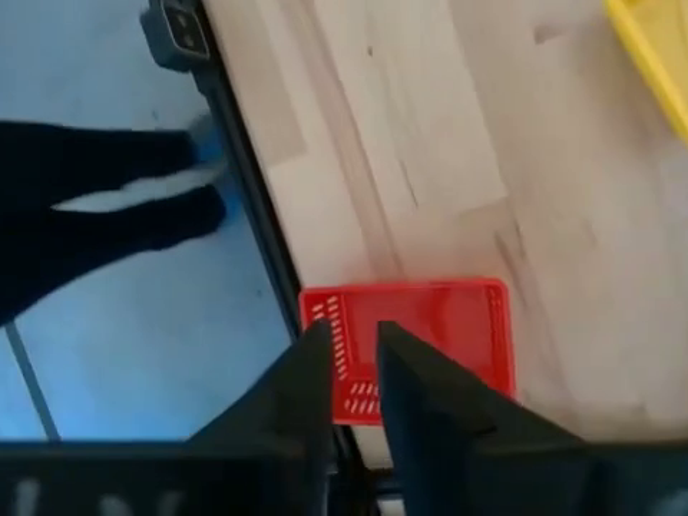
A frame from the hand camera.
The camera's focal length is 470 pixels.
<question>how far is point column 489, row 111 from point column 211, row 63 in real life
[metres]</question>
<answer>about 0.238 m</answer>
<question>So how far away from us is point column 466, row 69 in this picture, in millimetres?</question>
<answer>about 356 mm</answer>
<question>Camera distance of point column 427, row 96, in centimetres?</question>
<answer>about 37.0 cm</answer>
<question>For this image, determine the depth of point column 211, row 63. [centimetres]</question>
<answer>about 40.1 cm</answer>
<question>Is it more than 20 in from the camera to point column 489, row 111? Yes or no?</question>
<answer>no</answer>
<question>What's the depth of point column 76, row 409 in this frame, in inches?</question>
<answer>about 67.7 in</answer>
